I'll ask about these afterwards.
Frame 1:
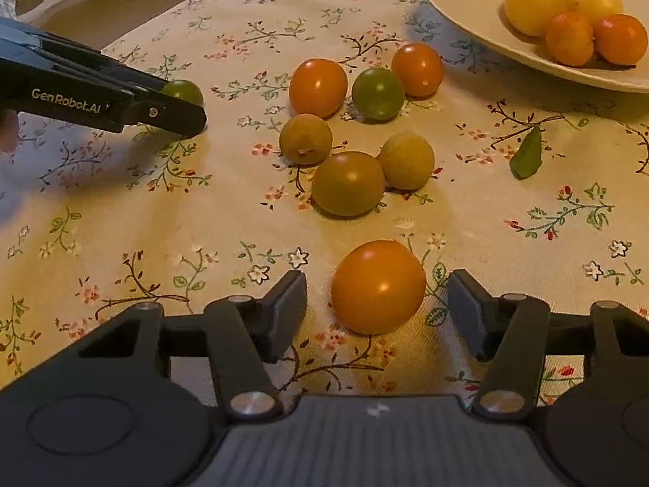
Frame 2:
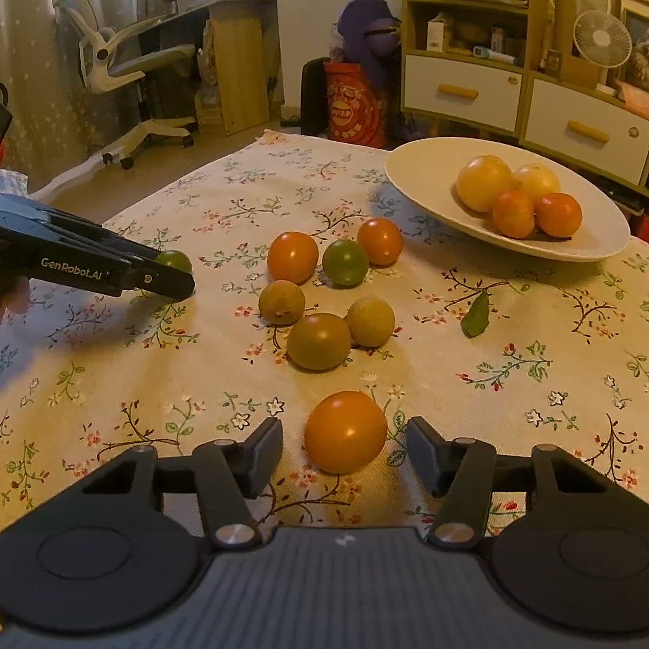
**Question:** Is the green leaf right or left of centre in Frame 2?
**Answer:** Right.

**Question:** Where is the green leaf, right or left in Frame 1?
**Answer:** Right.

